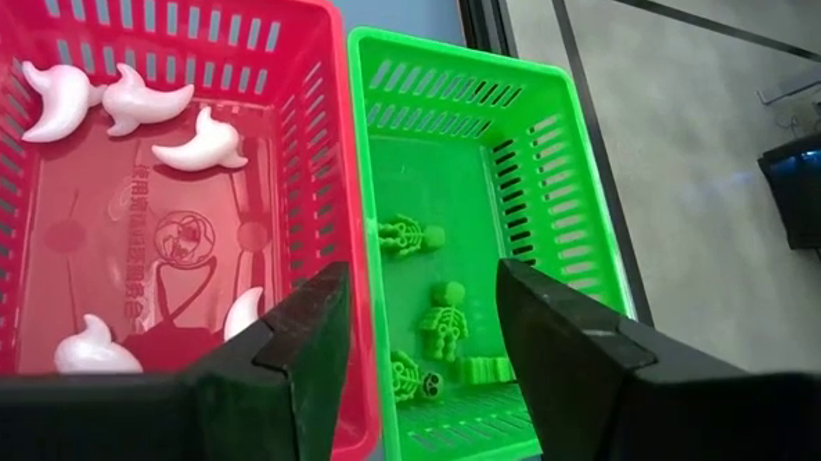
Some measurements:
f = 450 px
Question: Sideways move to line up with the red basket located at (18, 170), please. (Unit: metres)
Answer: left 0.130

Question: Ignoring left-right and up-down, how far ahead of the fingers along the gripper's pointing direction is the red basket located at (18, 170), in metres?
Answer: 0.049

